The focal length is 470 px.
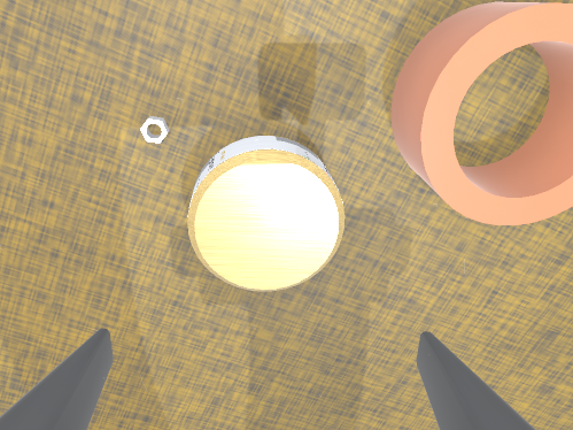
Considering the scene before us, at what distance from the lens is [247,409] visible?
352 millimetres

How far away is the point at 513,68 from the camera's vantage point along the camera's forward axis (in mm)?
262

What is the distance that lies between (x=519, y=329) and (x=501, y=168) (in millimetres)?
133

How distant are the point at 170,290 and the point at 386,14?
20.7 centimetres

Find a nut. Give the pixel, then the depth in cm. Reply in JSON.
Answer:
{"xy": [149, 135], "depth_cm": 25.4}

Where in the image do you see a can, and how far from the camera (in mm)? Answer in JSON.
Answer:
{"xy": [265, 214], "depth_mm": 247}

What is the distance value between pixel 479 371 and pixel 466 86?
0.23 meters

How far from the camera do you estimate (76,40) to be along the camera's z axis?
234 mm

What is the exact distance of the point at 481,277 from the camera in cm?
32.0

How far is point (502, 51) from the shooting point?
20.9 cm

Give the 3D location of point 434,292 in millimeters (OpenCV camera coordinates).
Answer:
(99, 52, 322)

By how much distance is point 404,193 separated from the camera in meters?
0.29

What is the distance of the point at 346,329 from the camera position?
328 millimetres

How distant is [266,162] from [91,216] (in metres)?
0.12

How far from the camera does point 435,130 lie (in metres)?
0.22

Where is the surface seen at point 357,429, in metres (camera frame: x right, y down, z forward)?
(0.054, 0.164, 0.370)
